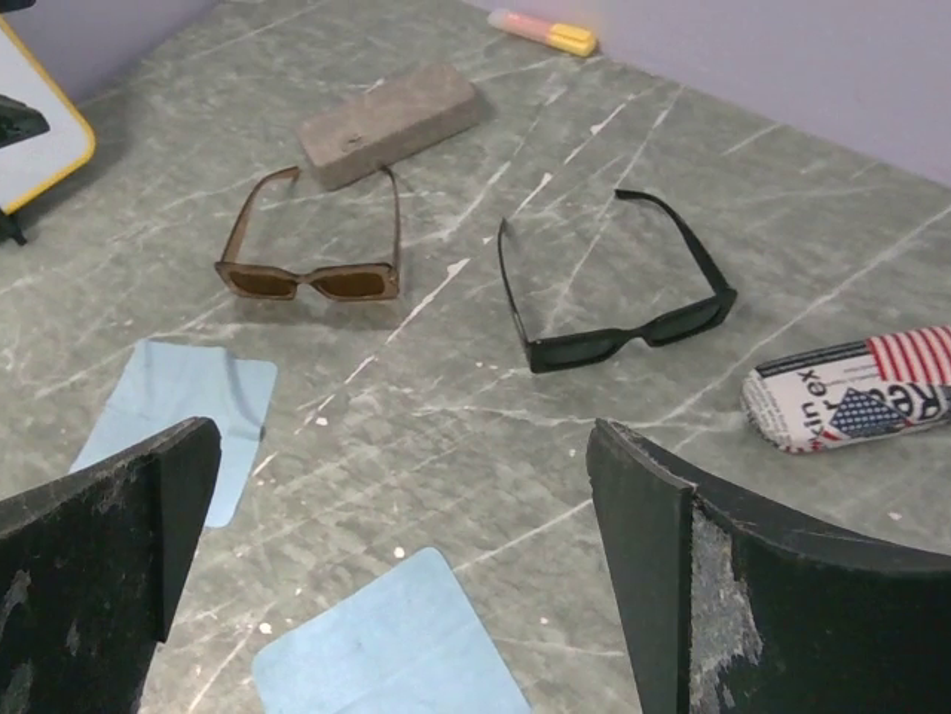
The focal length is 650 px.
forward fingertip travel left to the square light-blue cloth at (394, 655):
0.028 m
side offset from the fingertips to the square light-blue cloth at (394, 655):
0.013 m left
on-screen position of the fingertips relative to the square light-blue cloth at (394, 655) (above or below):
above
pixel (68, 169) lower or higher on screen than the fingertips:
higher
